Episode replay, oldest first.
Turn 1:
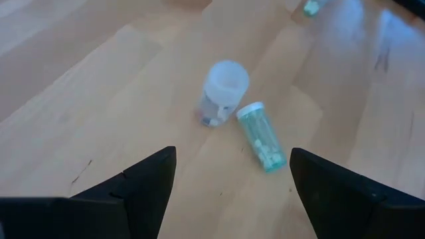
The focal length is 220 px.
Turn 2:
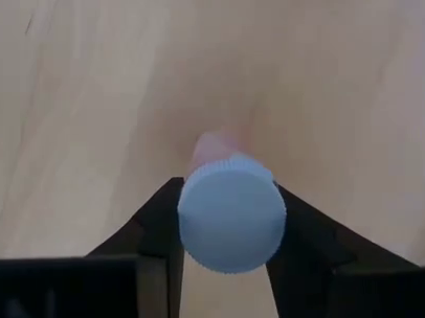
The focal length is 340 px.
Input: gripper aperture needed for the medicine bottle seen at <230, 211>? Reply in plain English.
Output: The medicine bottle seen at <230, 211>: about 25 millimeters.
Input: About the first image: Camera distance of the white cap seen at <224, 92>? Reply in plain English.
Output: 159 millimeters or so.
